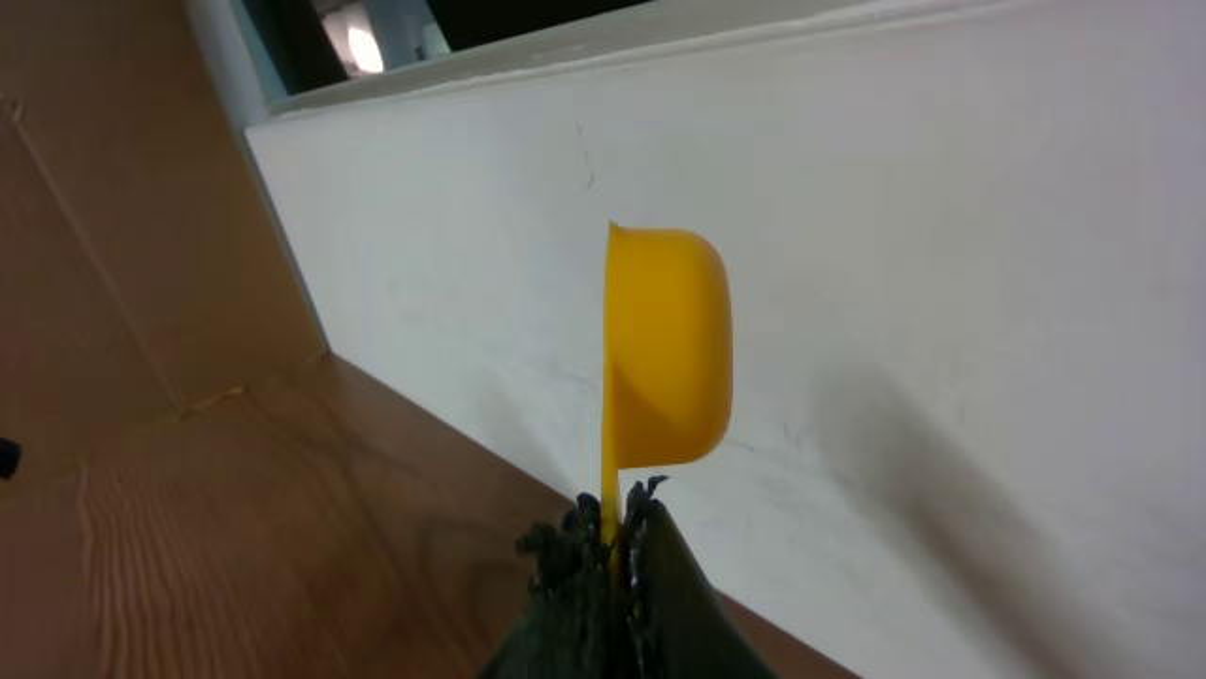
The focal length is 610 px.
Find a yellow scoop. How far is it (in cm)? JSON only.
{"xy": [668, 323], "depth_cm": 9.9}
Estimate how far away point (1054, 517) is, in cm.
24.0
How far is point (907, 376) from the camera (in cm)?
26.2
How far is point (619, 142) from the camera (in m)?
0.33
